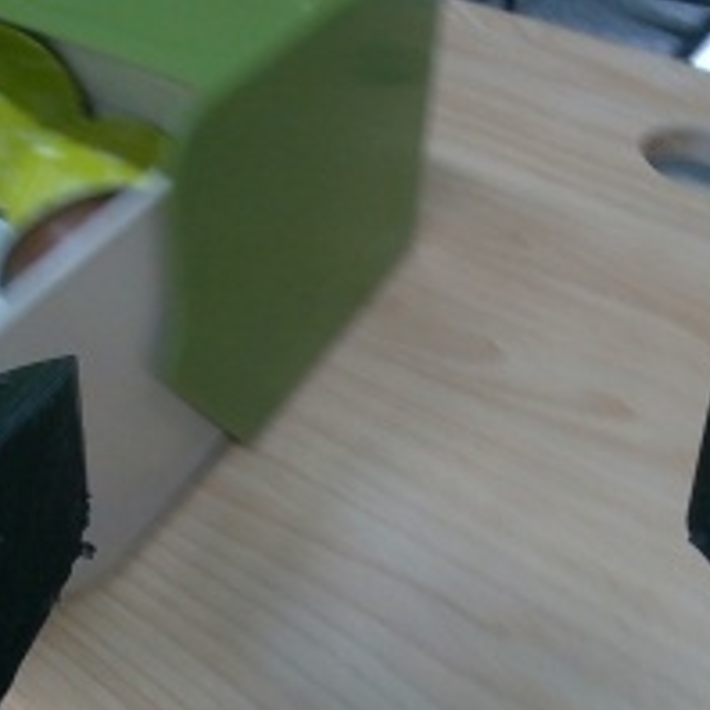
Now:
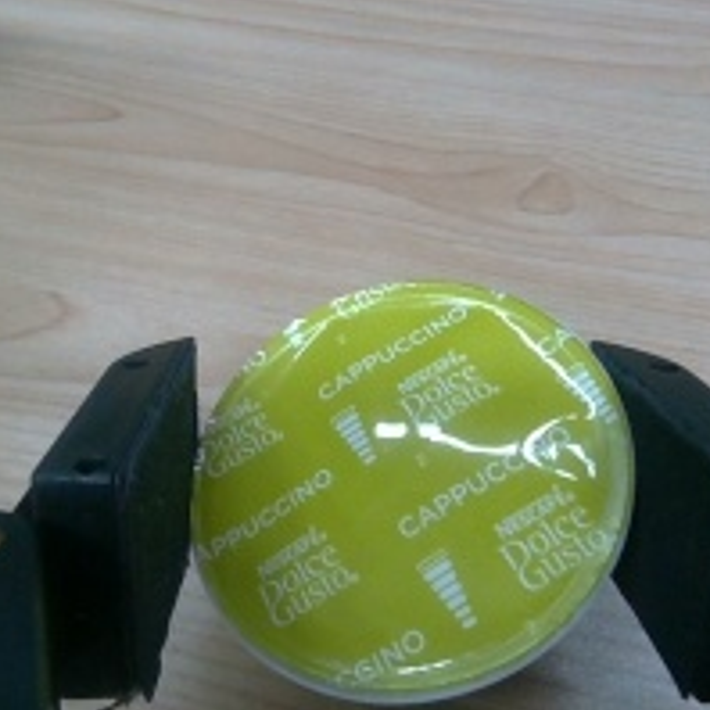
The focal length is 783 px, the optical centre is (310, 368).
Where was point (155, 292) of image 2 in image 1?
[546, 354]
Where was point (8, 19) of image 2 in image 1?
[457, 163]
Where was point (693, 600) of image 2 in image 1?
on the gripper
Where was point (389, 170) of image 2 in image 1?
[688, 316]
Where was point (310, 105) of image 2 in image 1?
[643, 263]
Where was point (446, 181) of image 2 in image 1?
out of view
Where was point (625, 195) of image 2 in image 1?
out of view
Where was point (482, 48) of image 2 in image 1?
out of view
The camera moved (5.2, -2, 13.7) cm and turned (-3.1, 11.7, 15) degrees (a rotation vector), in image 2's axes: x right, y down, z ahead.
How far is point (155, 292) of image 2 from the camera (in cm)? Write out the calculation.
Match in image 1: (546, 354)
Lens distortion: small
Corrected for the turn = (546, 354) rotated by (3.1, -11.7, -15) degrees = (365, 275)
Parallax in x = 365 - 155 = 210 px
Pixels from centre = 365 - 310 = 55 px
Depth = (focal length · move right - pixels from centre · move ahead) / parallax = (783 · 5.2 - 55 · 13.7) / 210 = (4071.6 - 753.5) / 210 = 3318.1 / 210 = 15.8 cm
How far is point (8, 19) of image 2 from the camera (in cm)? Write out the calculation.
Match in image 1: (457, 163)
Lens distortion: small
Corrected for the turn = (457, 163) rotated by (3.1, -11.7, -15) degrees = (235, 109)
Parallax in x = 235 - 8 = 227 px
Pixels from centre = 235 - 310 = -75 px
Depth = (focal length · move right - pixels from centre · move ahead) / parallax = (783 · 5.2 - (-75) · 13.7) / 227 = (4071.6 - (-1027.5)) / 227 = 5099.1 / 227 = 22.5 cm
